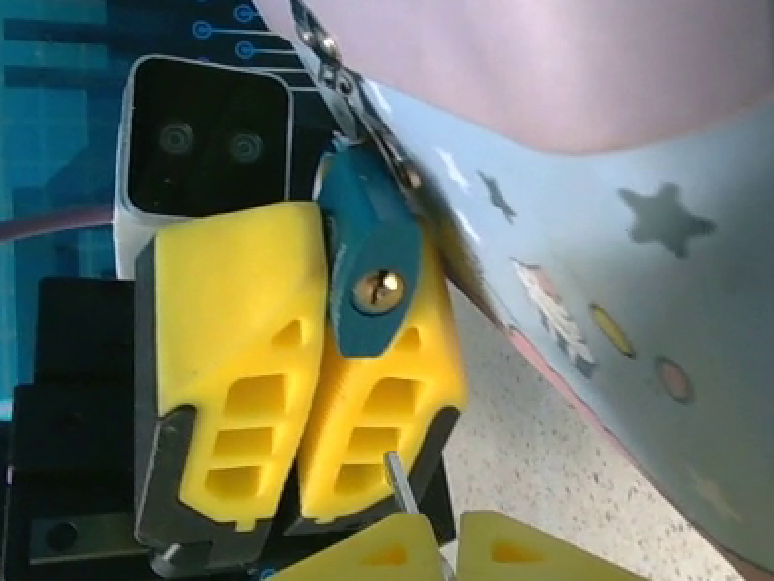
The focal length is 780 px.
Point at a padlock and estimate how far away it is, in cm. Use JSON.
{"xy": [360, 232], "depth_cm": 11.1}
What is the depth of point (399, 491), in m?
0.145
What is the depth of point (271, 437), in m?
0.136
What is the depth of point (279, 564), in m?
0.167
